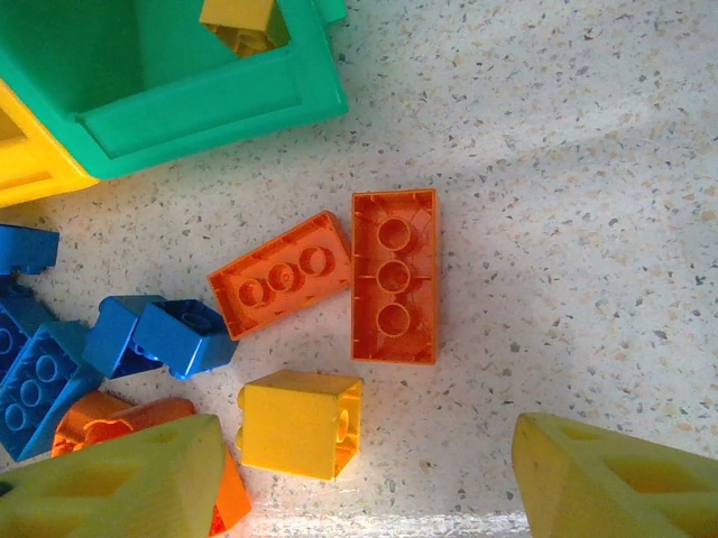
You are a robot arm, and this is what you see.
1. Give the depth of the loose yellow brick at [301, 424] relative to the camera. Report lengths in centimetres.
16.1 centimetres
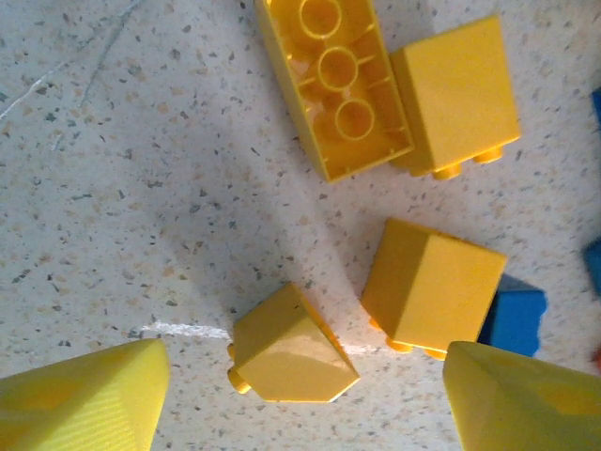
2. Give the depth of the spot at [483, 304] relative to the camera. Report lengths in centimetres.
12.5 centimetres
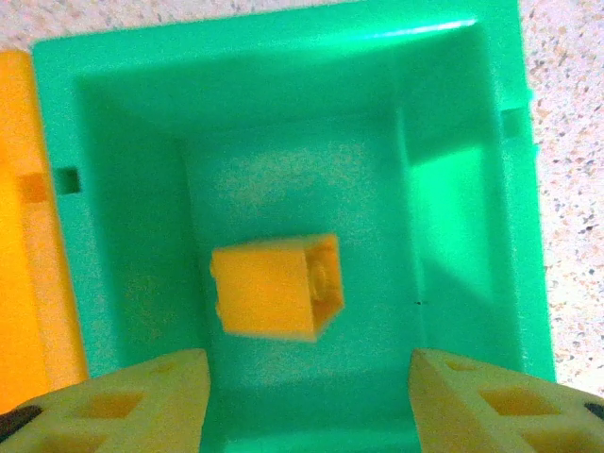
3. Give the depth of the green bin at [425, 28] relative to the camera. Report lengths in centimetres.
8.9 centimetres
